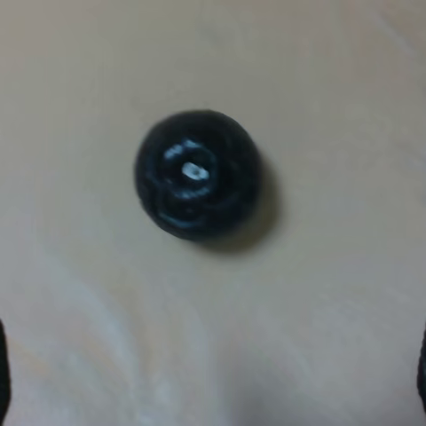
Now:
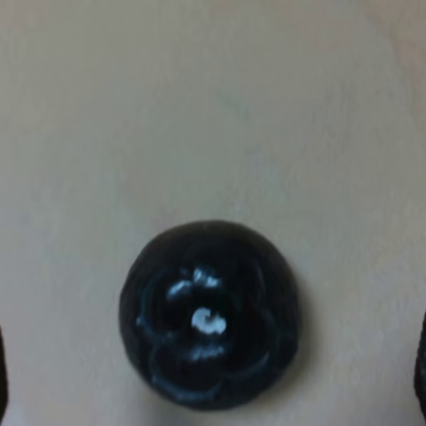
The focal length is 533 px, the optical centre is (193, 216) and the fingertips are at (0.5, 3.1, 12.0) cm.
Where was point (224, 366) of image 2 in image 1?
[206, 201]
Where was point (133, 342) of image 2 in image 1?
[144, 191]
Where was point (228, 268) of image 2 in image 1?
[206, 135]
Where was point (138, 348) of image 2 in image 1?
[148, 194]
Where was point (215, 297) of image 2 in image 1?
[198, 155]
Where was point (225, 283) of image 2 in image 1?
[205, 145]
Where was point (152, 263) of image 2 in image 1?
[154, 138]
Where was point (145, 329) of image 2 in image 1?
[152, 180]
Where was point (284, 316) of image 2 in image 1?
[247, 166]
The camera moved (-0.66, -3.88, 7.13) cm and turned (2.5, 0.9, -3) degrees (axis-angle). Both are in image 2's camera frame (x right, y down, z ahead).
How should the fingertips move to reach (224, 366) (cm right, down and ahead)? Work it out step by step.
Match in image 1: (206, 201)
Lens distortion: small
Without the rotation = (206, 201) rotated by (-2.5, -0.9, 3) degrees = (198, 225)
Disparity in y = 225 - 366 = -141 px
Pixels from centre = 225 - 216 = 9 px
Depth = (focal length * move down - pixels from centre * move ahead) / disparity = (533 * (-3.88) - 9 * 7.13) / (-141) = (-2068.04 - 64.17) / (-141) = -2132.21 / (-141) = 15.1 cm
Right of the camera = (x - centre x) * depth / focal length = (224 - 193) * 15.1 / 533 = 0.9 cm
Down from the camera = (y - centre y) * depth / focal length = (366 - 216) * 15.1 / 533 = 4.2 cm
Offset = (right, down, depth) - fingertips = (0.9, 4.2, 15.1) - (0.5, 3.1, 12.0) = (0.4, 1.1, 3.1) cm
If I closed now, would that point be between the fingertips? no
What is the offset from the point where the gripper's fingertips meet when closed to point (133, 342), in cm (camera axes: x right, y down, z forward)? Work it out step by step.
Match in image 1: (144, 191)
Lens distortion: small
Without the rotation = (144, 191) rotated by (-2.5, -0.9, 3) degrees = (136, 211)
Disparity in y = 211 - 342 = -131 px
Pixels from centre = 211 - 216 = -5 px
Depth = (focal length * move down - pixels from centre * move ahead) / disparity = (533 * (-3.88) - (-5) * 7.13) / (-131) = (-2068.04 - (-35.65)) / (-131) = -2032.39 / (-131) = 15.5 cm
Right of the camera = (x - centre x) * depth / focal length = (133 - 193) * 15.5 / 533 = -1.7 cm
Down from the camera = (y - centre y) * depth / focal length = (342 - 216) * 15.5 / 533 = 3.7 cm
Offset = (right, down, depth) - fingertips = (-1.7, 3.7, 15.5) - (0.5, 3.1, 12.0) = (-2.2, 0.6, 3.5) cm
If I closed now, would that point be between the fingertips? no
